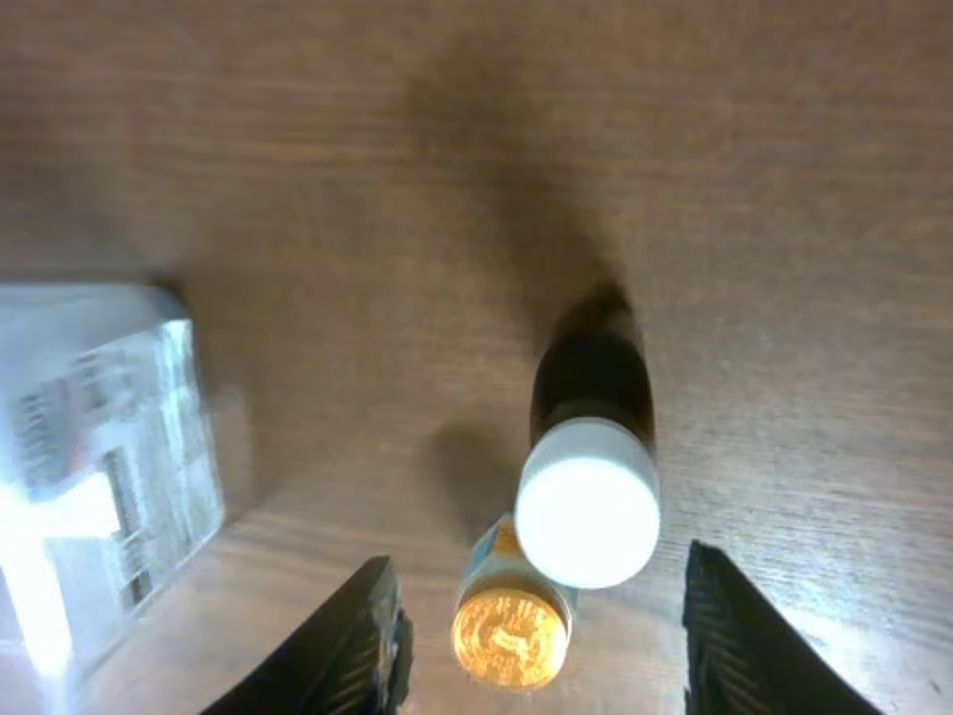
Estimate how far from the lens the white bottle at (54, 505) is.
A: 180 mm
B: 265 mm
A

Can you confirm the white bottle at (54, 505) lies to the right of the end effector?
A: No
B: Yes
A

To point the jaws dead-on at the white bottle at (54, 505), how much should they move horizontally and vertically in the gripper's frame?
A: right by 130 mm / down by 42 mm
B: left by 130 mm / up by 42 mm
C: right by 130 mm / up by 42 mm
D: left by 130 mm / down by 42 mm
D

